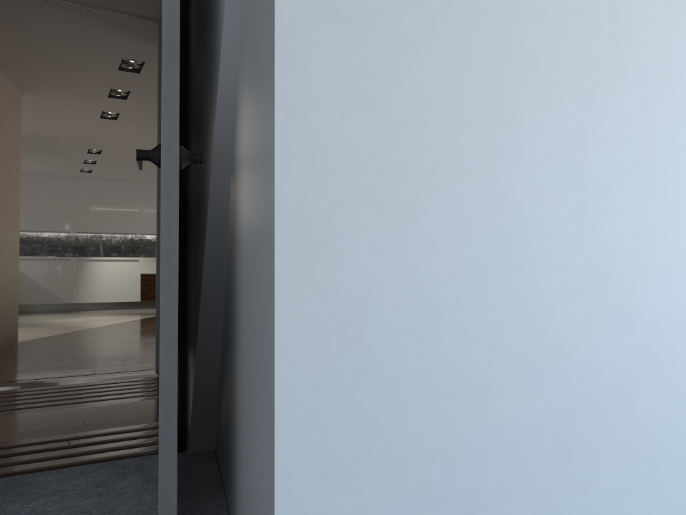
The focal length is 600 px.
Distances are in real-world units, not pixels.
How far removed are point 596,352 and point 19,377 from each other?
411 centimetres

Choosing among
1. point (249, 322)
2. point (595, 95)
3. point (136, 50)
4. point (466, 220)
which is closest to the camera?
point (466, 220)

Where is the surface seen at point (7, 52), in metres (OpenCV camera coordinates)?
(-2.73, -1.68, 5.24)

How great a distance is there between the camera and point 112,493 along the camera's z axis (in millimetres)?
1943

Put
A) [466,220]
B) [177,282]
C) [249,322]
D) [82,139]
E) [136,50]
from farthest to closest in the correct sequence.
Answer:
[82,139] > [136,50] > [177,282] > [249,322] > [466,220]

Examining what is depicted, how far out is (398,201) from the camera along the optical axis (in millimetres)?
996

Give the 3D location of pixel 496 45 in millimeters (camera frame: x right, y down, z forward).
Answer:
(277, -383, 1056)

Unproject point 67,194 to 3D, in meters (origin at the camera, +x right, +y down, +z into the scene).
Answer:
(-5.17, -1.20, 11.99)

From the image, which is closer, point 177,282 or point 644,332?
point 644,332

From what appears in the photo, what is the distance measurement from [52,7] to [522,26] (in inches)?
165

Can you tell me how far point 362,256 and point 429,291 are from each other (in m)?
0.13

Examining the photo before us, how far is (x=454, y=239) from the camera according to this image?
3.36 feet

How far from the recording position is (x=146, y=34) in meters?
4.76

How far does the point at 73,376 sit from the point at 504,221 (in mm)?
3890

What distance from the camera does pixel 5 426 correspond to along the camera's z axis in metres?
2.87

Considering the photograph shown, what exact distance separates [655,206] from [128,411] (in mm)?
2704

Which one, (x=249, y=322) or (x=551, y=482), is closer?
(x=551, y=482)

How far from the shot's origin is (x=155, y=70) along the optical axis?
220 inches

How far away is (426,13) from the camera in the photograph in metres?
1.02

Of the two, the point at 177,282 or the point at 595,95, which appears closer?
the point at 595,95

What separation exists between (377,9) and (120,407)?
9.04 ft

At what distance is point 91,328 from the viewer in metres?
7.89

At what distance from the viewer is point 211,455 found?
90.4 inches
